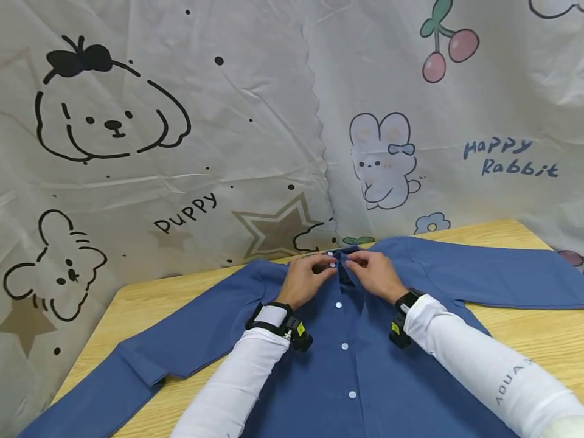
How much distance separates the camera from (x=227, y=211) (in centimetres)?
67.0

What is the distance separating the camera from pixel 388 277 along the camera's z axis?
48.5 cm

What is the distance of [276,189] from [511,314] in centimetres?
50.7

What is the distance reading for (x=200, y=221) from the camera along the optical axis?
68.2 centimetres

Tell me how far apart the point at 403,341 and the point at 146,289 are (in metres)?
0.60

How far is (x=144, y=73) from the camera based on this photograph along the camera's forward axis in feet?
1.60

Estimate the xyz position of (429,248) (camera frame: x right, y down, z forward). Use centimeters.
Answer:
(31.3, 7.5, 65.9)

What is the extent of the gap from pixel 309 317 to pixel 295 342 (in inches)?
4.23

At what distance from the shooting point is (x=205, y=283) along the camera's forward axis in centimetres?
73.2

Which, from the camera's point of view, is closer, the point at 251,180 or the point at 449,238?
the point at 251,180

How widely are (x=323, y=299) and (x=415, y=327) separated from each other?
0.700ft

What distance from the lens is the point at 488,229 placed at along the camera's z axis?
68.8 cm

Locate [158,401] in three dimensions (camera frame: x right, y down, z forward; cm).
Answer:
(-21.6, 33.1, 52.1)

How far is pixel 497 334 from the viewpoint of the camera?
0.48m

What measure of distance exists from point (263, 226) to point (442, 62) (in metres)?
0.49

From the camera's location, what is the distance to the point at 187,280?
0.76 metres

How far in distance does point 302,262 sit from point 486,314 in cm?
34.9

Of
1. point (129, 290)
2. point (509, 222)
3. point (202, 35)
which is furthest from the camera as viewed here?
point (129, 290)

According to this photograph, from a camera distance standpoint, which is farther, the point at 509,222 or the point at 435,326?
the point at 509,222

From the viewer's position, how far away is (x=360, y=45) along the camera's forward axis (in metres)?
0.47

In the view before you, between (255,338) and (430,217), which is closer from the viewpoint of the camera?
(255,338)

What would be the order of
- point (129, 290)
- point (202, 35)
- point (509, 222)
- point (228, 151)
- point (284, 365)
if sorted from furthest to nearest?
point (129, 290), point (509, 222), point (228, 151), point (284, 365), point (202, 35)

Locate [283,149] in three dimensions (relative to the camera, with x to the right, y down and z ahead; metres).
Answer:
(-0.014, -0.143, 0.565)
